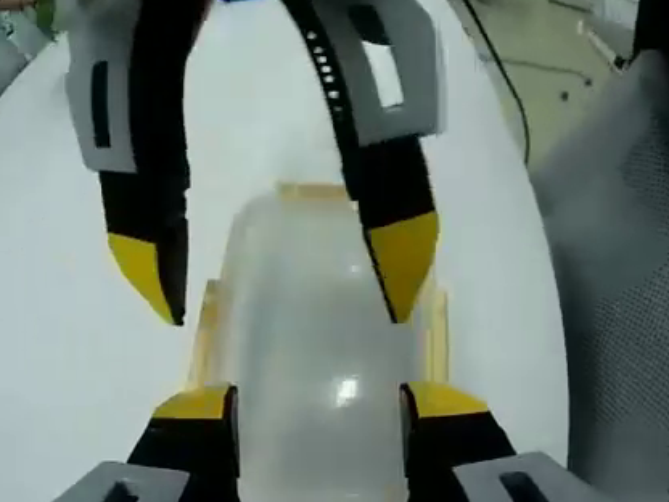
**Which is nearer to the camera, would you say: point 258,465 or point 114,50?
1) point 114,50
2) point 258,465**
1

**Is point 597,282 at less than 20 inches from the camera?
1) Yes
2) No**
1

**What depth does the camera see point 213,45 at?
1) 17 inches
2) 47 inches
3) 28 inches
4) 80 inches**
1

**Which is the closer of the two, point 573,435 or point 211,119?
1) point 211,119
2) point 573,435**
2

